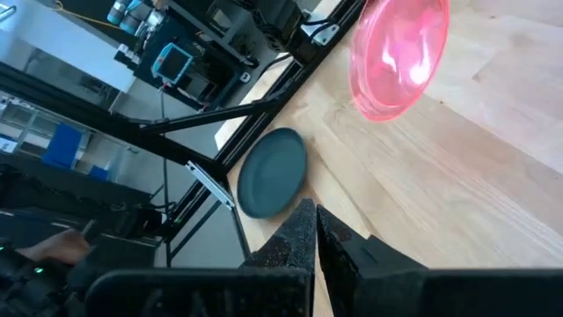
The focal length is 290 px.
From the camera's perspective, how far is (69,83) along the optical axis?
4252mm

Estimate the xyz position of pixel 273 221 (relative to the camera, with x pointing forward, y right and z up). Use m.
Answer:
(0.550, -0.020, -0.117)

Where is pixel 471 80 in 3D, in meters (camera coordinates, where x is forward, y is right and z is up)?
(0.381, 0.254, 0.108)

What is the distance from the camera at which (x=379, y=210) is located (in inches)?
15.95

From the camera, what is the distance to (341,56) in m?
0.591

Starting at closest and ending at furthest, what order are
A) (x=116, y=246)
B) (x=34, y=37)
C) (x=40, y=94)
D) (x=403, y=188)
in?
(x=403, y=188), (x=40, y=94), (x=116, y=246), (x=34, y=37)

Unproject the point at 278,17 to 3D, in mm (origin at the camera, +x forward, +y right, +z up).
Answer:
(542, -10, 273)

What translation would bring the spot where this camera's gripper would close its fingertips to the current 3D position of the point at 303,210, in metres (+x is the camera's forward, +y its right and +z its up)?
(-0.013, -0.004, 0.002)

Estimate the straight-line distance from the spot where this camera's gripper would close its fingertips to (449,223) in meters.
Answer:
0.299

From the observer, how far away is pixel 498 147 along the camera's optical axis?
33.1 centimetres

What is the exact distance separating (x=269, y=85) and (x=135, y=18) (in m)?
2.032

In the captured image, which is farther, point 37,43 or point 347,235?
point 37,43

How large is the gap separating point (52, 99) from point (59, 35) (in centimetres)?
467.5

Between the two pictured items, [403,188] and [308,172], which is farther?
[308,172]

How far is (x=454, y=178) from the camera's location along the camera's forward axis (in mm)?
351

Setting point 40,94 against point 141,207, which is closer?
point 40,94

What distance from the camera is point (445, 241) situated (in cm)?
33.2

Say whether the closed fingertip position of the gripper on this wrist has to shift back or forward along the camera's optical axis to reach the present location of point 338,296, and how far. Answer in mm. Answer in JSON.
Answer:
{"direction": "back", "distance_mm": 34}

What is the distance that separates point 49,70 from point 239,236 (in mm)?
5003

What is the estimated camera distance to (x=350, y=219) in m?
0.432

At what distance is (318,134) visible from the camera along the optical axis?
55.2 cm

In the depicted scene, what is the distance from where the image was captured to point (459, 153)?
1.174ft

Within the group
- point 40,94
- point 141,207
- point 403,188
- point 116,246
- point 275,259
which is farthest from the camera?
point 116,246

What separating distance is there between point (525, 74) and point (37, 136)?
4419 mm

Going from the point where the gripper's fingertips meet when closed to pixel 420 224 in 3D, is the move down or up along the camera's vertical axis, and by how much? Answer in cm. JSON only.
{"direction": "down", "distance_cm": 6.2}

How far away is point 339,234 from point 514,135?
0.355m

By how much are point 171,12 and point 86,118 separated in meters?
2.174
